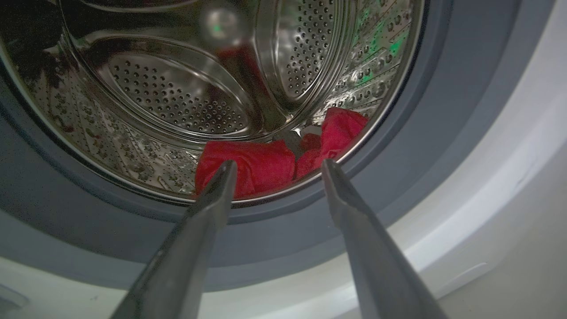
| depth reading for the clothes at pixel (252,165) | 12.2 in. |
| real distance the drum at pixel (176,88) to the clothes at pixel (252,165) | 10.8 in. |
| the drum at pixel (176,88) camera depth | 17.8 in. |
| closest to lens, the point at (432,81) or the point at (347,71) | The point at (432,81). |
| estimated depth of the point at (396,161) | 7.8 in. |
